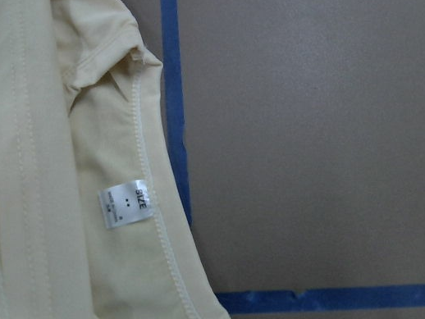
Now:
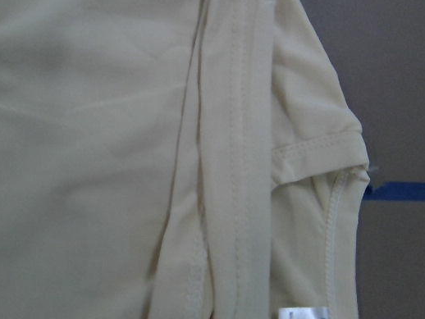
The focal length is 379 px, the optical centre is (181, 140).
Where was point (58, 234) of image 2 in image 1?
out of view
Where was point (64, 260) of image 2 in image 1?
out of view
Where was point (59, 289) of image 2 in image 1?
out of view
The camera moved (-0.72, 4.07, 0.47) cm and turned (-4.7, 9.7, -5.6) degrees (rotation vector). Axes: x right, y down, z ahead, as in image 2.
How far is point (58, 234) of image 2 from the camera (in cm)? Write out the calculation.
Same point in image 1: out of view, so can't triangulate
Depth ≈ 16.7 cm
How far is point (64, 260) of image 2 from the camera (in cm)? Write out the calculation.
Same point in image 1: out of view, so can't triangulate
Depth ≈ 16.6 cm
